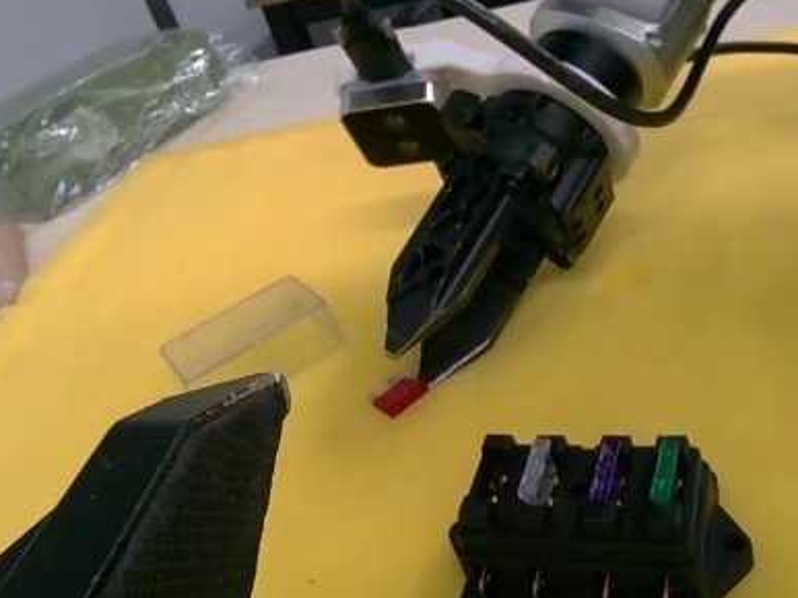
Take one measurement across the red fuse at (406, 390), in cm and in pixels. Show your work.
Actual size ≈ 1.9 cm
Edges: (380, 410), (422, 379)
Apparent size = √((422 − 380)² + (410 − 379)²) = 52 px
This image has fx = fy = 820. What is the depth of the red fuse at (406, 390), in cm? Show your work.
Distance = focal length × actual size / apparent size = 820 × 1.9 / 52 = 30.0 cm
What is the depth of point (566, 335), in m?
0.306
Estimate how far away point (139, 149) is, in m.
0.650
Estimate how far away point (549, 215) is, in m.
0.305
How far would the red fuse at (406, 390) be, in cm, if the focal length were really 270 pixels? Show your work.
Distance = focal length × actual size / apparent size = 270 × 1.9 / 52 = 9.9 cm
